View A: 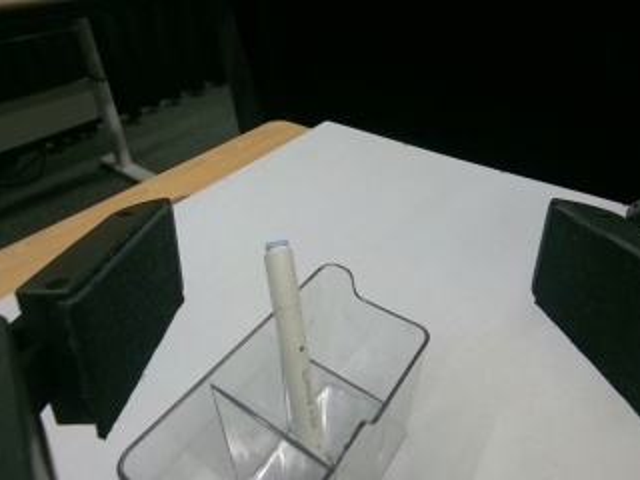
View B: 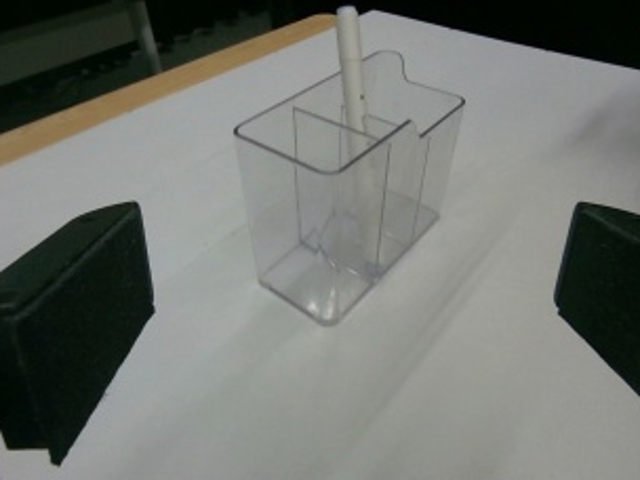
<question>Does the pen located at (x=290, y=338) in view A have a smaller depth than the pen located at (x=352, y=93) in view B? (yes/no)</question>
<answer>yes</answer>
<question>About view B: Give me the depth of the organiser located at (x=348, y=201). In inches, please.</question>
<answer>about 8.3 in</answer>
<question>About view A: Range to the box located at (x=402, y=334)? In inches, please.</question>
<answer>about 8.5 in</answer>
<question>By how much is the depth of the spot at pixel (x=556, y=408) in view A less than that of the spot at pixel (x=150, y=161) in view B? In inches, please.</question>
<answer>4.7 in</answer>
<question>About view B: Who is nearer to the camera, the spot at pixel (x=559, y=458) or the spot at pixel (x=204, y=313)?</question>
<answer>the spot at pixel (x=559, y=458)</answer>
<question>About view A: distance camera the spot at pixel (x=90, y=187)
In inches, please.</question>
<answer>about 71.4 in</answer>
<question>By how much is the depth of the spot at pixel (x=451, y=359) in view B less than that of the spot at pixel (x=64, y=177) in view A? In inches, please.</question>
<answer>64.6 in</answer>
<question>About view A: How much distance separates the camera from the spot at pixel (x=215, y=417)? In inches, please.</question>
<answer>about 7.1 in</answer>
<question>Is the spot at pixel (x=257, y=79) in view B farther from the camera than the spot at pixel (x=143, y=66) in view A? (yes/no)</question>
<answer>no</answer>
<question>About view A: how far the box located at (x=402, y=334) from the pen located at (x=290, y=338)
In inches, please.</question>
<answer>about 2.4 in</answer>
